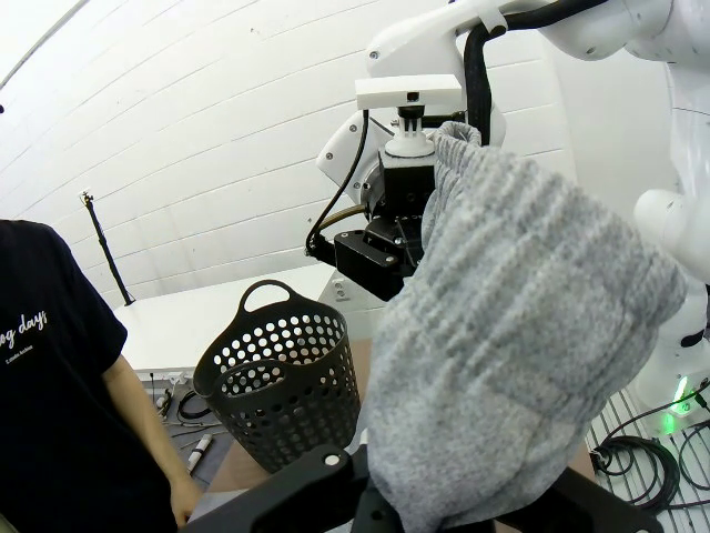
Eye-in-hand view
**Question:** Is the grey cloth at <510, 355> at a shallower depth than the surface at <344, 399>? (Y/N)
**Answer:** Y

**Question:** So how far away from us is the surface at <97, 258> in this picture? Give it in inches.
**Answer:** 79.6 inches

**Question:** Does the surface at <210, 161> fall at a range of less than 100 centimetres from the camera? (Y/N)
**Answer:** N

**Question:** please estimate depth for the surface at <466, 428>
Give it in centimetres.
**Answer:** 6.8 centimetres

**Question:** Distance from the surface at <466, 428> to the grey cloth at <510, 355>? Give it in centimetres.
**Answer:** 1.6 centimetres

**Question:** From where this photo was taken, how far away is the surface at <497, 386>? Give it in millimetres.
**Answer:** 66 millimetres

